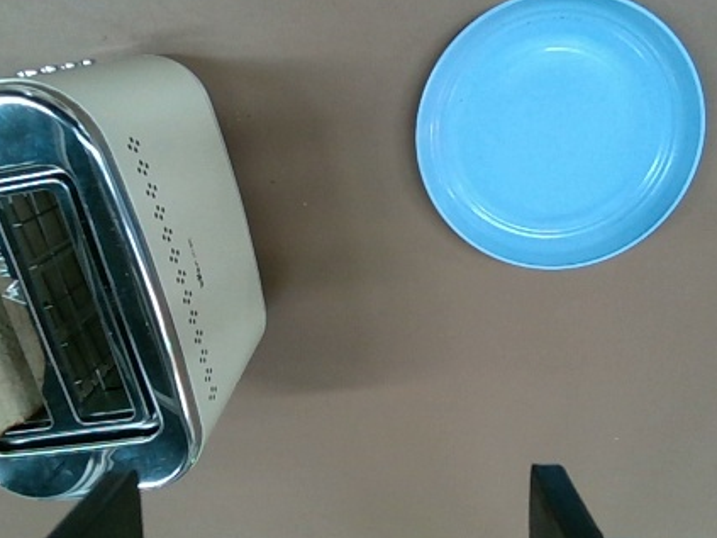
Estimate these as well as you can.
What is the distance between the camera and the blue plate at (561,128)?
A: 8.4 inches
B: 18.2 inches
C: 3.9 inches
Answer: B: 18.2 inches
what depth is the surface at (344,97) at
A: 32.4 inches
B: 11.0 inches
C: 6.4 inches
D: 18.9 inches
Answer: D: 18.9 inches
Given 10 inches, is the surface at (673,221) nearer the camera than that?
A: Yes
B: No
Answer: B: No
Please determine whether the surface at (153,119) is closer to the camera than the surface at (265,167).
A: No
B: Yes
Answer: B: Yes
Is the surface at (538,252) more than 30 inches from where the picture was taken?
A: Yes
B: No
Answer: B: No
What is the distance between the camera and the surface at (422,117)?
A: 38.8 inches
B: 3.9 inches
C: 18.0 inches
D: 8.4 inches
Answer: C: 18.0 inches
